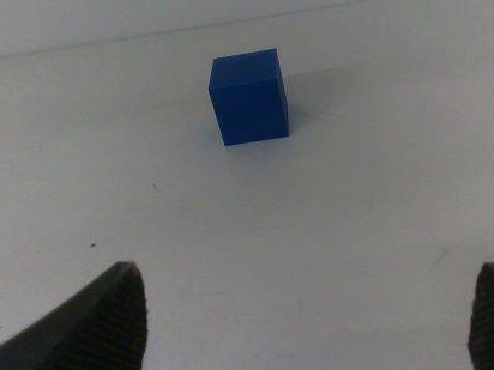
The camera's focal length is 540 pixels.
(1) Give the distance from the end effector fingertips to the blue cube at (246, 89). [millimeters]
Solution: around 286 millimeters
